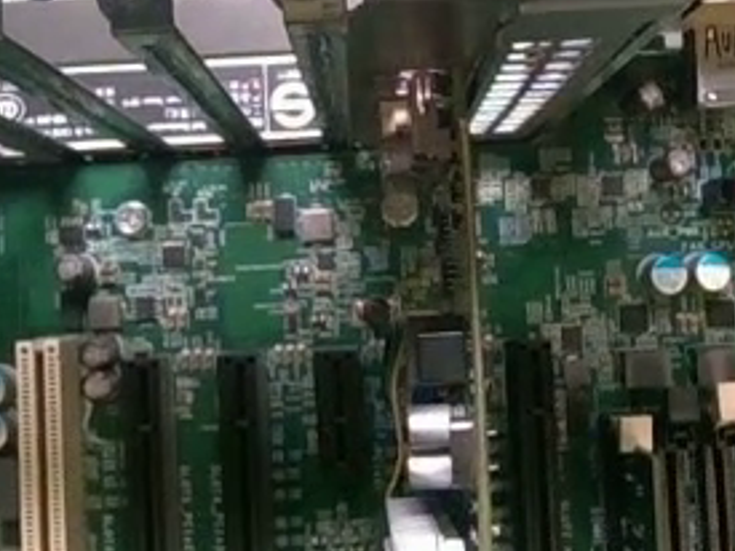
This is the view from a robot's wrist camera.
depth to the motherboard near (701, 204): 9.0 inches
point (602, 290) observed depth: 9.0 inches
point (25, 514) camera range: 8.6 inches
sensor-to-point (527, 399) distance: 8.9 inches
